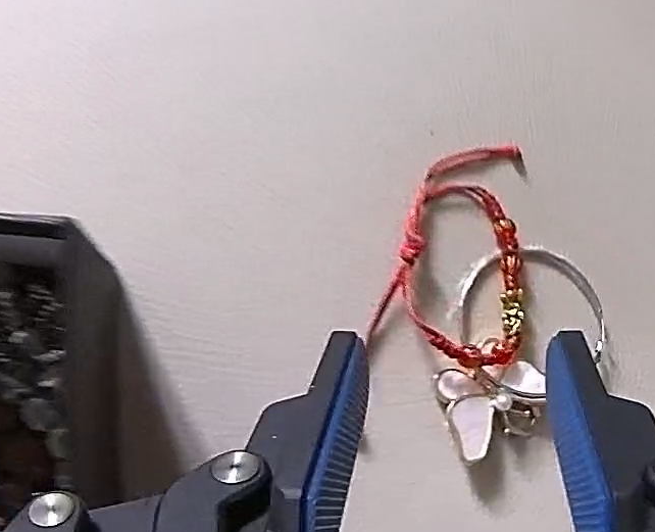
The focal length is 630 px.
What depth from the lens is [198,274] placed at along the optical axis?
0.185 m

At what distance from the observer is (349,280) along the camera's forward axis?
0.191m

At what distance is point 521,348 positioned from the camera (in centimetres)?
19.2

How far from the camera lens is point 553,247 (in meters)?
0.201

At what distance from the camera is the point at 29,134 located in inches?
7.31

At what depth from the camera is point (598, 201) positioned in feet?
0.676

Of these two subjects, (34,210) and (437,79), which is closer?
(34,210)

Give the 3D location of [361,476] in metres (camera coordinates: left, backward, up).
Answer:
(-0.008, -0.179, -0.062)

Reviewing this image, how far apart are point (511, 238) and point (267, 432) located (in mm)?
128

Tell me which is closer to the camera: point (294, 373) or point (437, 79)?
point (294, 373)

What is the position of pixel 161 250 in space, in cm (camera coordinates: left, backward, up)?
(5.0, -18.5, 0.4)

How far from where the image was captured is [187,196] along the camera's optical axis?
0.621 feet

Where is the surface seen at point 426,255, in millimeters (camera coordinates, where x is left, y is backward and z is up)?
(-31, -195, 3)

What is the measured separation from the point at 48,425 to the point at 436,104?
157mm

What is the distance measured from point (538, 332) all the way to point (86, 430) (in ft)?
0.453

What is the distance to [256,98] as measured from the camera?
198mm

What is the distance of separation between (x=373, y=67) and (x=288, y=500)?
16.1cm

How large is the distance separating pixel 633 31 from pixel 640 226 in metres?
0.085

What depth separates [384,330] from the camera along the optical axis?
189 millimetres
